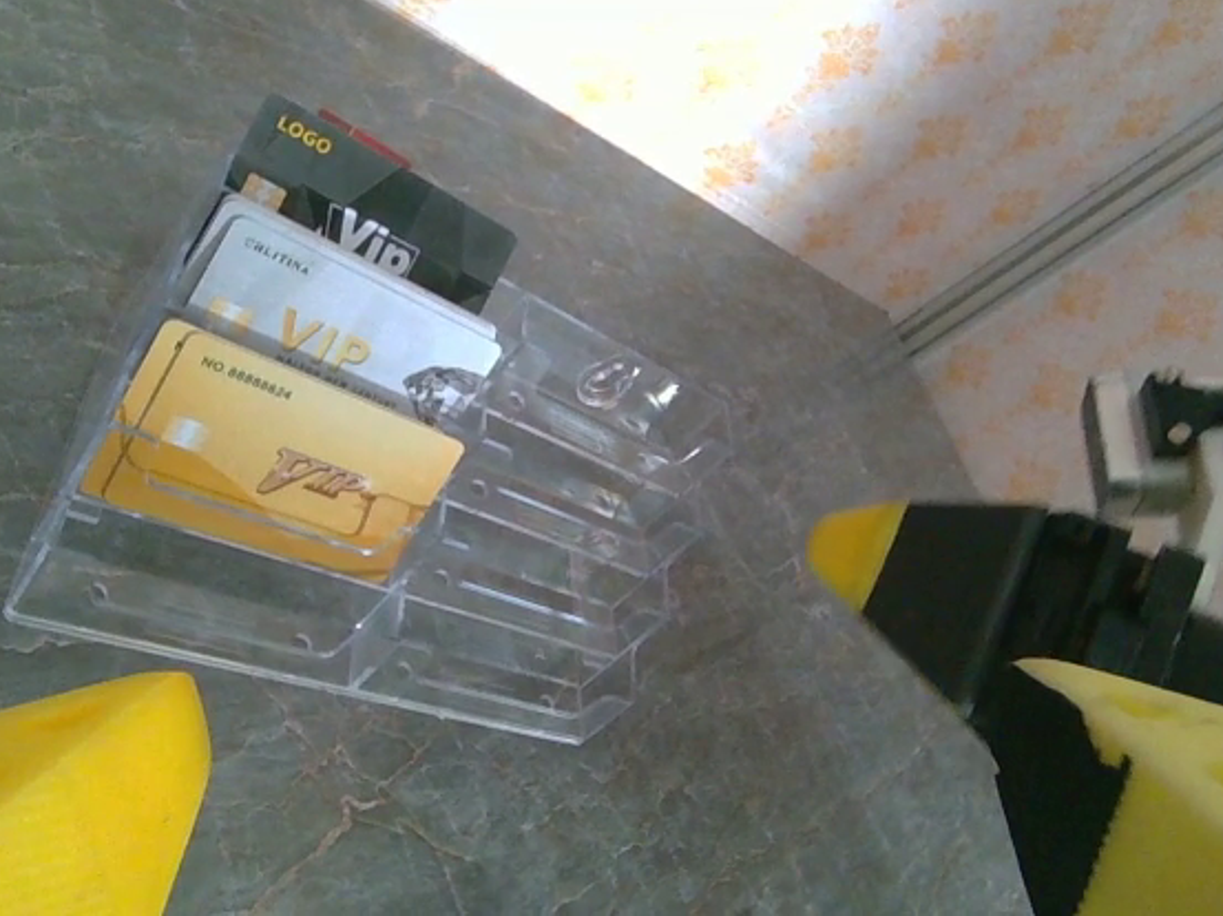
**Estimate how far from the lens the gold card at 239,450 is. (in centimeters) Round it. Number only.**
24

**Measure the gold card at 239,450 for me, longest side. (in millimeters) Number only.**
95

